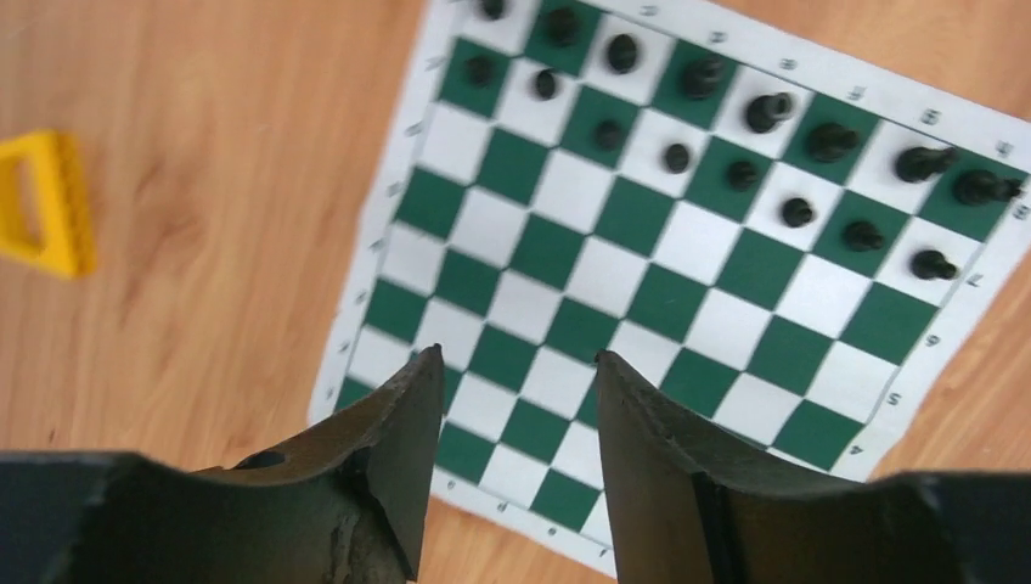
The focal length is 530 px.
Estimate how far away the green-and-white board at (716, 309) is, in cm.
30.0
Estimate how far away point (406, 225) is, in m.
0.319
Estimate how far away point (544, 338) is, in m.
0.319
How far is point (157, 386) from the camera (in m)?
0.385
